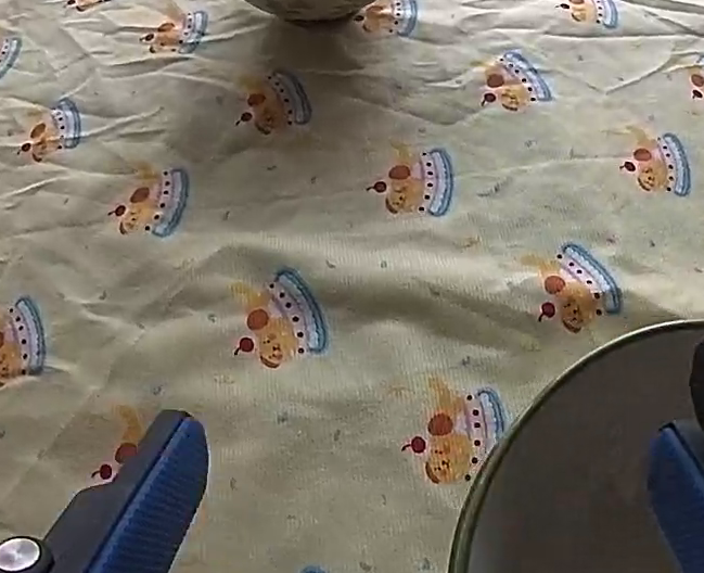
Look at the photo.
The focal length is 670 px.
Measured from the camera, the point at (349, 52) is 32.5 centimeters away.
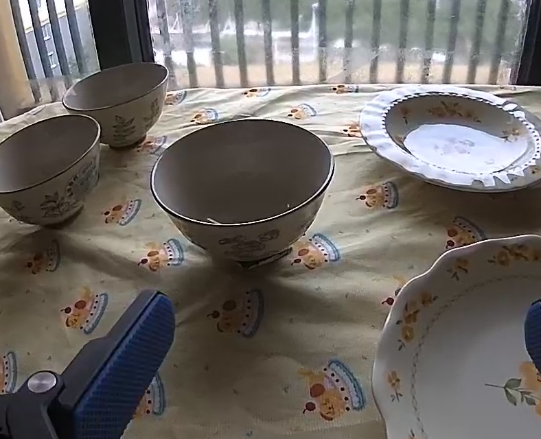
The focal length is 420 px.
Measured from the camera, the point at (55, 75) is 226.7 centimeters away.
